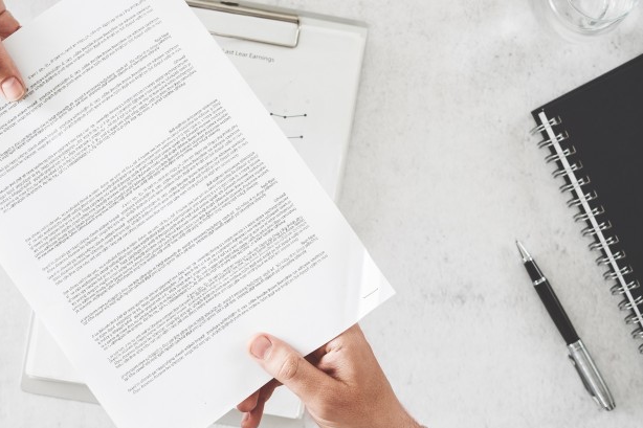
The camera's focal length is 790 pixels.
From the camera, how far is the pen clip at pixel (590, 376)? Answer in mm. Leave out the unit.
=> 570
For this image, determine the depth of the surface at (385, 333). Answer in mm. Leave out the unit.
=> 580
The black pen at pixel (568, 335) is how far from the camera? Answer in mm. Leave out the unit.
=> 569
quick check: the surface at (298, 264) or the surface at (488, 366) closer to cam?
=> surface at (298, 264)
